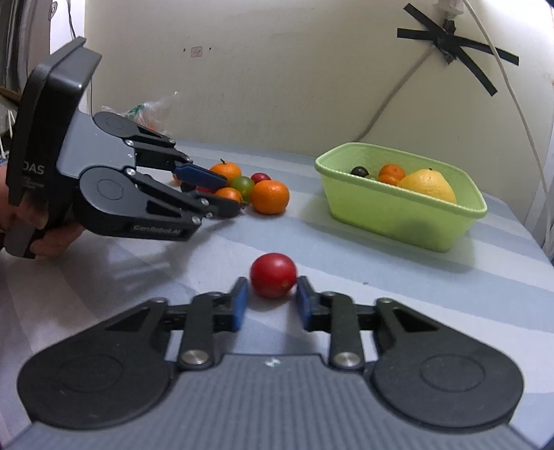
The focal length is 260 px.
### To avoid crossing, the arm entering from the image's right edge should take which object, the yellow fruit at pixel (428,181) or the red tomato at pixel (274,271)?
the yellow fruit

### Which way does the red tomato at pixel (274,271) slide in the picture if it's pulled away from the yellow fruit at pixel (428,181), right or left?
left

